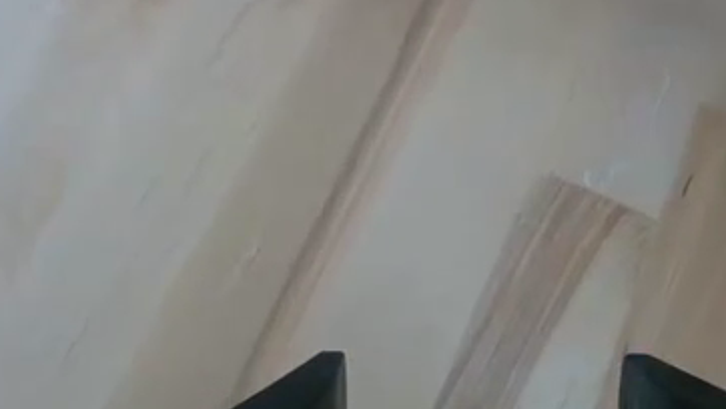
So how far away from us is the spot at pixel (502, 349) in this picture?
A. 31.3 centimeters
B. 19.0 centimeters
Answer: B. 19.0 centimeters
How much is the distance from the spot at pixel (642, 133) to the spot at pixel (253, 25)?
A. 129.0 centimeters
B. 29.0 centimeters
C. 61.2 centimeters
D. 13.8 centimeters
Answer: D. 13.8 centimeters
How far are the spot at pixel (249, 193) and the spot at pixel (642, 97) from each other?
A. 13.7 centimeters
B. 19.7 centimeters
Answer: A. 13.7 centimeters
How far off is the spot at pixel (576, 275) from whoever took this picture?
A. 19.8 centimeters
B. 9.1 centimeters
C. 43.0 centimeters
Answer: A. 19.8 centimeters
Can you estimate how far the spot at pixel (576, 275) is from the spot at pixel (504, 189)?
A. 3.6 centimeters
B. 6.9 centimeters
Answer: A. 3.6 centimeters
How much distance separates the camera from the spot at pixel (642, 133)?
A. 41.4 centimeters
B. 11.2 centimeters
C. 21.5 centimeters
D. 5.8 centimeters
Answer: C. 21.5 centimeters
